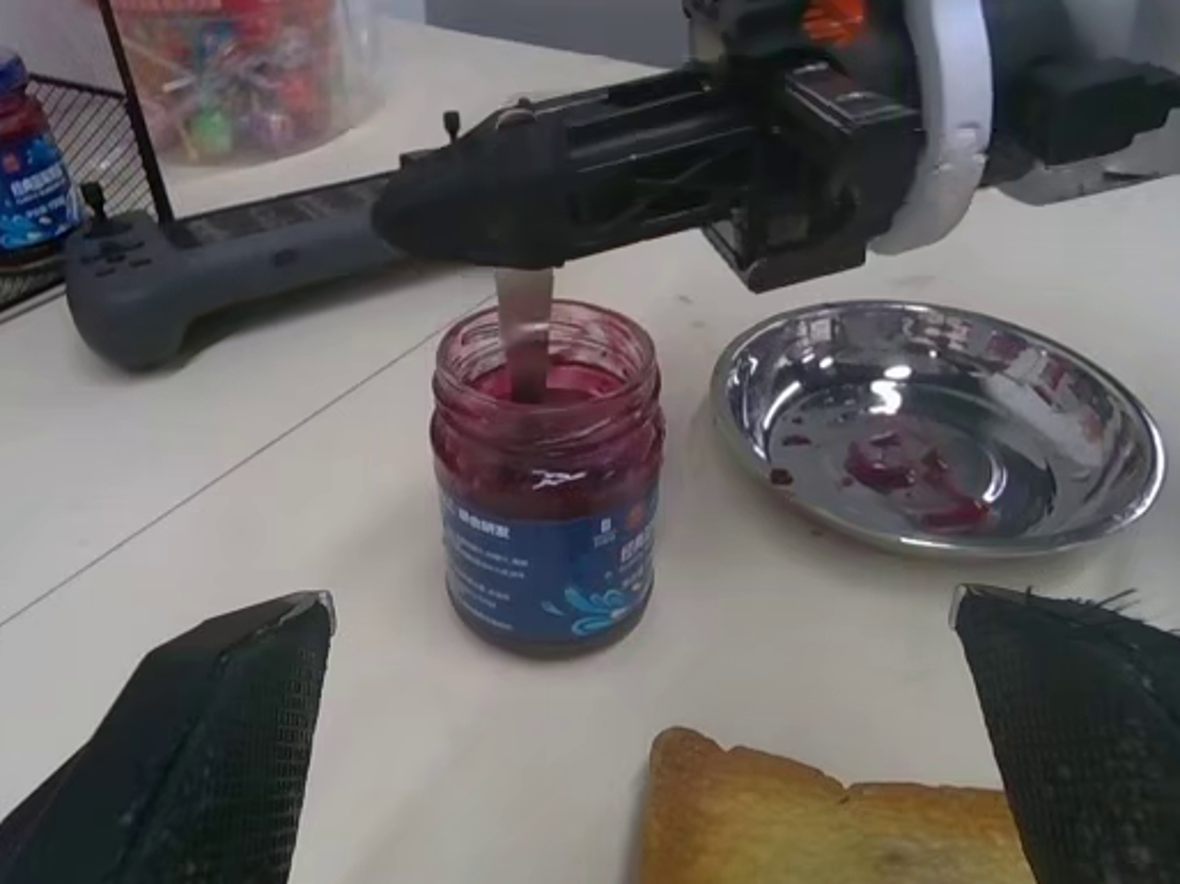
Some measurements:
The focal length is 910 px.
The grey controller @ <145, 278> is placed, relative to the metal bowl @ <935, 430>, to the left in this shot.
Left/right direction to push the metal bowl @ <935, 430> to the jam jar @ <549, 485>: left.
Pushing the jam jar @ <549, 485> to the metal bowl @ <935, 430> moves it, in depth from the camera, farther
Pushing the grey controller @ <145, 278> to the jam jar @ <549, 485> moves it, in depth from the camera, closer
the on-screen vertical direction for getting the metal bowl @ <935, 430> to the grey controller @ <145, 278> is up
The vertical direction in the picture that takes the grey controller @ <145, 278> to the jam jar @ <549, 485> is down.
